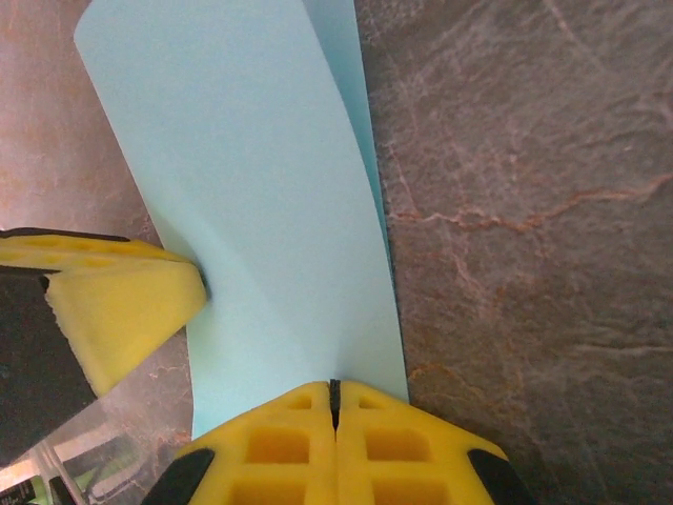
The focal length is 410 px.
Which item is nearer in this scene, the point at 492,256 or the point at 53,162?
the point at 492,256

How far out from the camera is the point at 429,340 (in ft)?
0.247

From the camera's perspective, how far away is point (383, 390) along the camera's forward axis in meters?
0.085

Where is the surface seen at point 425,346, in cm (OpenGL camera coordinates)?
(1.6, -1.8, -7.6)

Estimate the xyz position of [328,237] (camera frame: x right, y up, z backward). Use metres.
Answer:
(-0.003, 0.002, -0.087)

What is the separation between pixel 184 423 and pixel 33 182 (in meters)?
0.226

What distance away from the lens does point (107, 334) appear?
0.108 metres

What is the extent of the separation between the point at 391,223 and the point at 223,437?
47mm

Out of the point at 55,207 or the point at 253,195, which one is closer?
the point at 253,195

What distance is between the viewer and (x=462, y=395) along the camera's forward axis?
0.072 m

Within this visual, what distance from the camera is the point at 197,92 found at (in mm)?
111

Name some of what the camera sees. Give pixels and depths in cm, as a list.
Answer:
- sheet (252,179): 10.1 cm

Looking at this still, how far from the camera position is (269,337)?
110mm

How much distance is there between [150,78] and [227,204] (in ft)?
0.175

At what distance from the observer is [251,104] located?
0.095 metres

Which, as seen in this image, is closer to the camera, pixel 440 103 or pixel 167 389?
pixel 440 103

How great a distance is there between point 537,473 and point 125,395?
0.711 feet

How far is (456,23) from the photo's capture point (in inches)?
2.41
